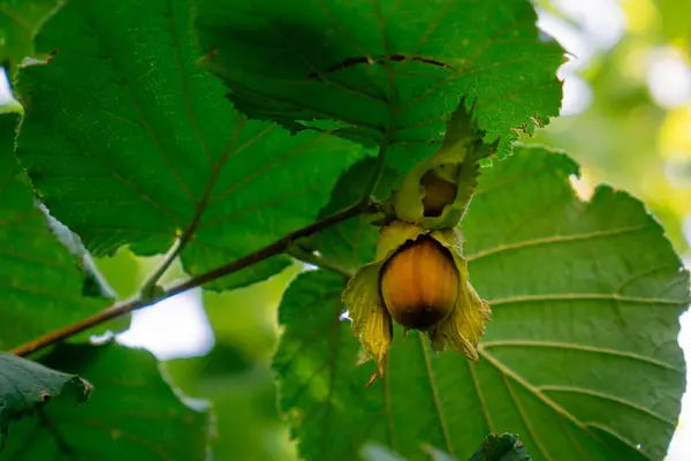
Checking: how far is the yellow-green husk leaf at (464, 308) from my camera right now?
9.7 inches
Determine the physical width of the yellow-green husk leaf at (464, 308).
0.5 inches
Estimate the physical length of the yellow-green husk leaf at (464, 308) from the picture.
0.9 inches
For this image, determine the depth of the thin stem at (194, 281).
11.2 inches
